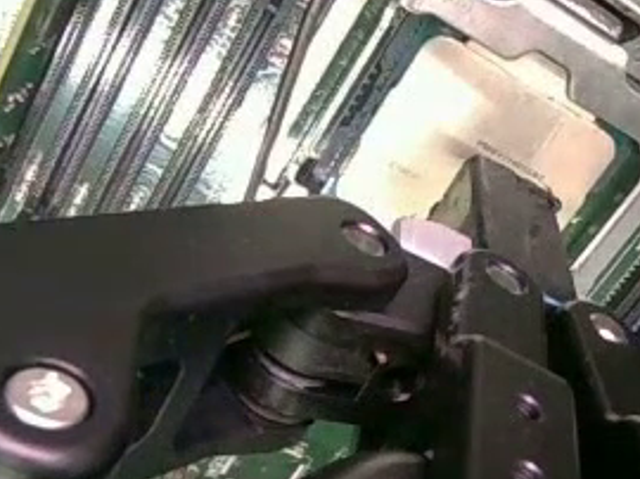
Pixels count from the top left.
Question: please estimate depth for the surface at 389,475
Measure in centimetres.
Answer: 8.4 cm

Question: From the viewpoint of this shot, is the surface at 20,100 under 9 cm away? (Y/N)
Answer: N

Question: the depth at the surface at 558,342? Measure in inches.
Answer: 4.7 in

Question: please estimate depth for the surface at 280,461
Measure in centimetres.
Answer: 22.7 cm

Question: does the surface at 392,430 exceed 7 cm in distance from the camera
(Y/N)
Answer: Y

